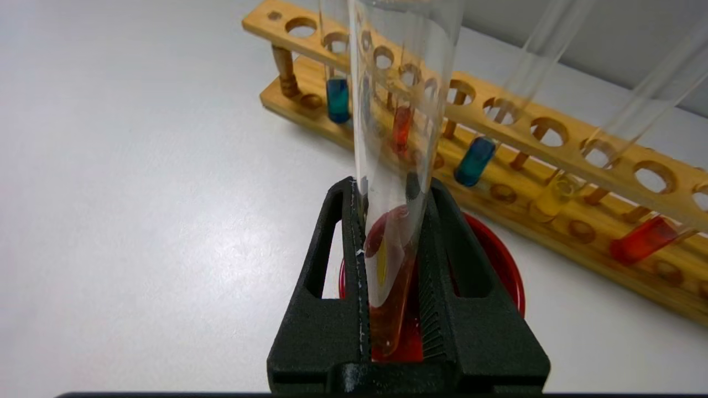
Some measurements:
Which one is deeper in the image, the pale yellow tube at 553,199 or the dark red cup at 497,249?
the pale yellow tube
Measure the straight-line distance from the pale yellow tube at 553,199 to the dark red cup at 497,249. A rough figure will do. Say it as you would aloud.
eleven centimetres
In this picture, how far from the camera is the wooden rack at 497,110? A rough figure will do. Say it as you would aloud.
twenty-two centimetres
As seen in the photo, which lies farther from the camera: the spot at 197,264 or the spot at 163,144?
the spot at 163,144
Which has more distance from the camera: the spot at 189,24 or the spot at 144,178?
the spot at 189,24
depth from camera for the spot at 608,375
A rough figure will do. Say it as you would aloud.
twenty-two centimetres
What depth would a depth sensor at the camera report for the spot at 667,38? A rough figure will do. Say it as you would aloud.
thirty-one centimetres
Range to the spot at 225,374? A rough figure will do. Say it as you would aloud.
twenty-one centimetres
